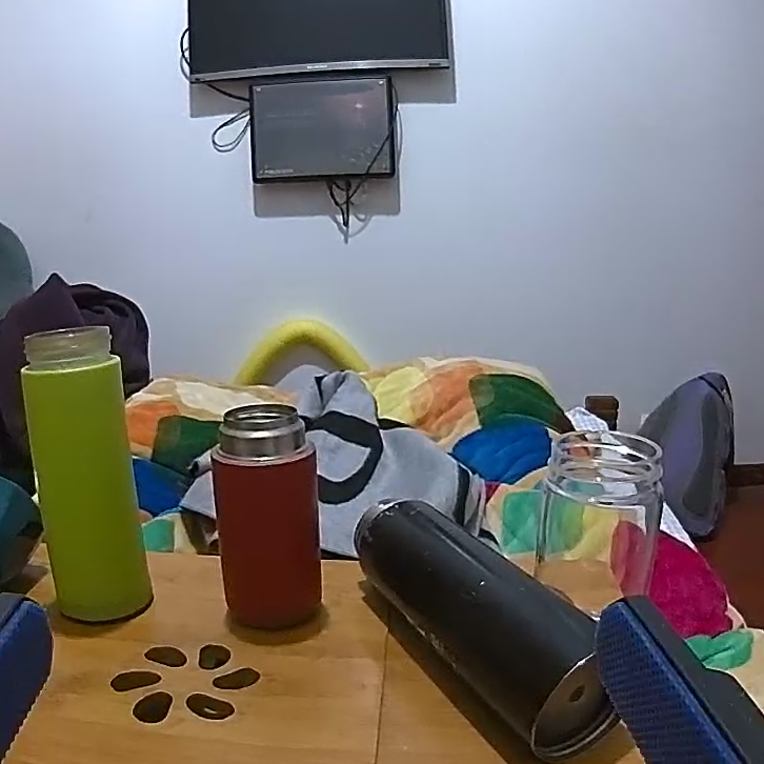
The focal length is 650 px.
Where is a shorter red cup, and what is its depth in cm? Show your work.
Pixel: (266, 516)
Edge pixels: (258, 403), (274, 634)
Apparent size = √((274 − 258)² + (634 − 403)²) = 232 px
Actual size ≈ 13.9 cm
Depth = focal length × actual size / apparent size = 650 × 13.9 / 232 = 38.9 cm
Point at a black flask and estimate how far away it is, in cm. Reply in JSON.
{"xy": [486, 632], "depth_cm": 28.0}
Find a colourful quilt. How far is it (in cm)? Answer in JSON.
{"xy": [438, 407], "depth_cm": 105.6}
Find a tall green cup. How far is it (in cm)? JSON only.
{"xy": [81, 481], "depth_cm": 36.7}
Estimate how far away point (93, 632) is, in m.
0.38
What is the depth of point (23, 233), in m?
1.92
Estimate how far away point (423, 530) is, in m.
0.36
